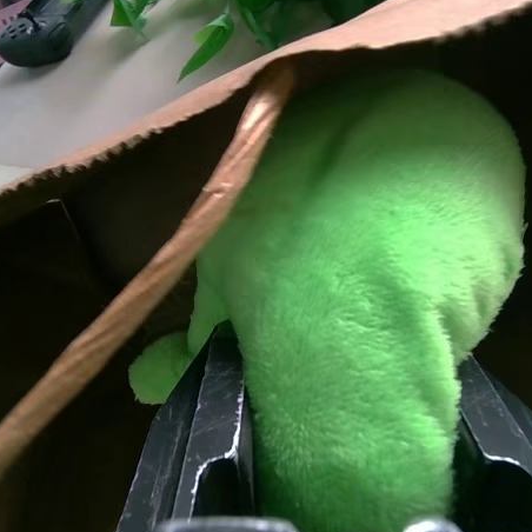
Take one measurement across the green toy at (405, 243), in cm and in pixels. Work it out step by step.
Physical size ≈ 7.0 cm
Endpoints: (260, 488), (489, 104)
Apparent size = √((489 − 260)² + (488 − 104)²) = 447 px
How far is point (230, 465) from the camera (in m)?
0.06
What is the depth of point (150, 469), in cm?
5.8
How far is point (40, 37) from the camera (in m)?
0.45
